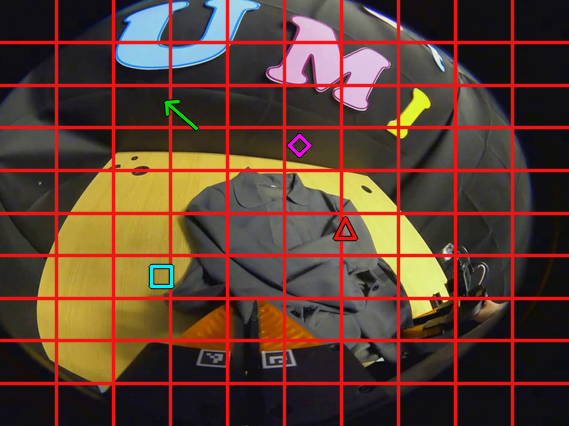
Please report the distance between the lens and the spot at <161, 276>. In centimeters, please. 24.5 cm.
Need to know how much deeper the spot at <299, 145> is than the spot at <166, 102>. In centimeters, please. 24.9 cm.
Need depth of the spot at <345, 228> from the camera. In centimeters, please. 45.4 cm.
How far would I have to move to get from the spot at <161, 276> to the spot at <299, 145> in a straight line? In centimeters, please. 56.2 cm.
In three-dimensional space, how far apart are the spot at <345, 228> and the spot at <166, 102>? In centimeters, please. 58.8 cm.
